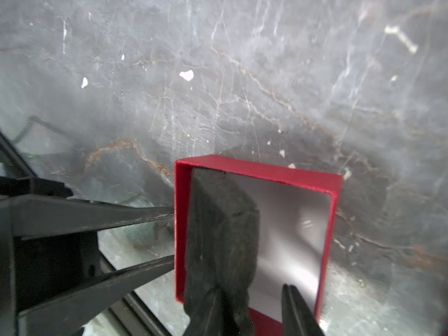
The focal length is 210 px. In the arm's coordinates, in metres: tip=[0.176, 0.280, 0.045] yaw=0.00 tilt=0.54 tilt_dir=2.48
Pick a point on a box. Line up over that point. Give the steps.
Box: at (301, 259)
Where the gripper would land: (253, 296)
Offset right in the image ≈ 0.013 m
Offset up in the image ≈ 0.002 m
Image right, in the arm's axes = (cos(yaw), sin(yaw)) = (cos(0.00), sin(0.00)) = (1.000, 0.000)
Image up, in the arm's axes = (-sin(yaw), cos(yaw)) = (0.000, 1.000)
Move = offset right × image right + offset up × image up = 0.013 × (1.000, 0.000) + 0.002 × (0.000, 1.000) = (0.013, 0.002) m
Goal = tip + move = (0.176, 0.280) + (0.013, 0.002) = (0.189, 0.282) m
Distance to move = √(0.013² + 0.002²) = 0.013 m
Lined up before moving (within 0.02 m)? 0.013 < 0.02, so yes
